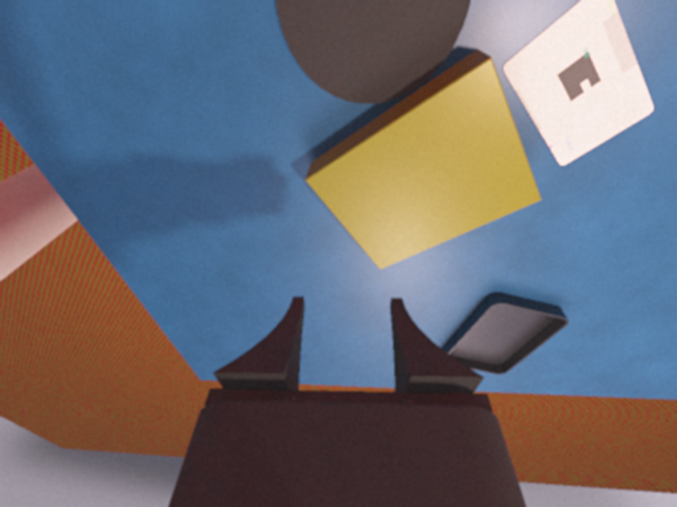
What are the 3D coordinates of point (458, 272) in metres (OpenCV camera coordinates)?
(0.114, 0.018, 0.293)

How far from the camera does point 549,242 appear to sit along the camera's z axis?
26.1 cm

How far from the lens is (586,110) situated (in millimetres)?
193

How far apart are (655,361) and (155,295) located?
582mm

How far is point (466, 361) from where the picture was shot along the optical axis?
14.86 inches

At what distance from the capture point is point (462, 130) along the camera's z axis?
181mm

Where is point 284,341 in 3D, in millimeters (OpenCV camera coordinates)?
(-19, 31, 108)

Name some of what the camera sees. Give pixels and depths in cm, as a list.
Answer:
- card [581,79]: 18.3 cm
- box [429,167]: 19.7 cm
- tray [504,332]: 34.0 cm

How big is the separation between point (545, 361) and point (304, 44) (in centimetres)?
42.0

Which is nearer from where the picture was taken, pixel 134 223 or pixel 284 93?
pixel 284 93

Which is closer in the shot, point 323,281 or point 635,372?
point 323,281

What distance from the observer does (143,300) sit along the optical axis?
363 mm

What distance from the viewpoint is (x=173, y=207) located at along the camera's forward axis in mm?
271

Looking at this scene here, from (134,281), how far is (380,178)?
0.986 feet

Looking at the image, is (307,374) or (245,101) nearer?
(245,101)

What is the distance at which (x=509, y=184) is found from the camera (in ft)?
0.657

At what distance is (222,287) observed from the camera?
0.335 m

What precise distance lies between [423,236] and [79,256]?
6.935ft
